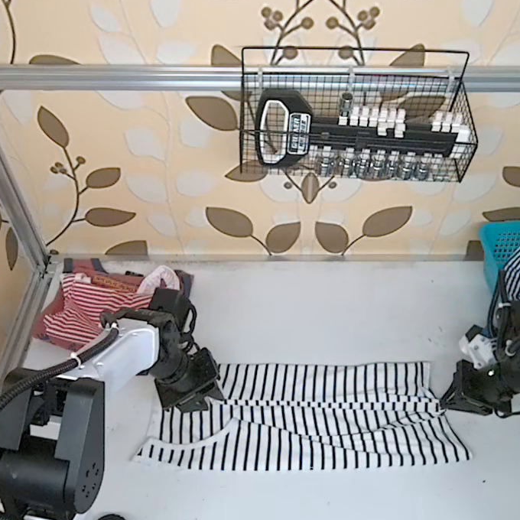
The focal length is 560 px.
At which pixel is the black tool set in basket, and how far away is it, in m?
(360, 140), 0.850 m
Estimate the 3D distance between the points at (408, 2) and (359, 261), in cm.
52.5
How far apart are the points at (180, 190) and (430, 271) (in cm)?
56.1
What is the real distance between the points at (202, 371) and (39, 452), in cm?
36.5
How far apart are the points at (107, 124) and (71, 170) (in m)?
0.141
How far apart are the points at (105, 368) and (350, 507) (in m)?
0.513
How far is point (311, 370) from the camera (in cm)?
103.1
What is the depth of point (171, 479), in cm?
93.0
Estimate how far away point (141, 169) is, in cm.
109.0
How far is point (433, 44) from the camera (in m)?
0.909
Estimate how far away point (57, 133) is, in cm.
102.5
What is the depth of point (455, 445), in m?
0.930
